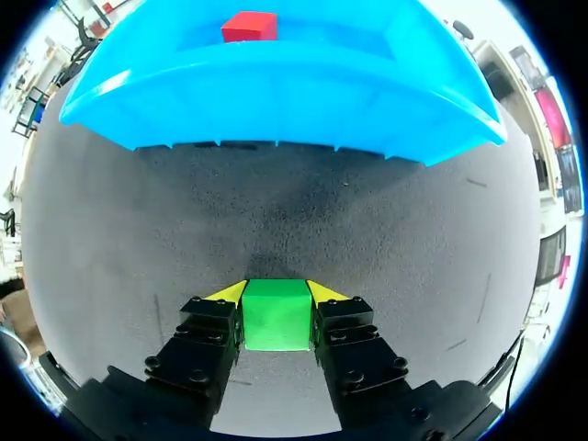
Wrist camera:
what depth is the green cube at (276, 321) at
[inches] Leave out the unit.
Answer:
2.8
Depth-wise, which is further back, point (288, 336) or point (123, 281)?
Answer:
point (123, 281)
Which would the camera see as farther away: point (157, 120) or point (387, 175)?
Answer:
point (387, 175)
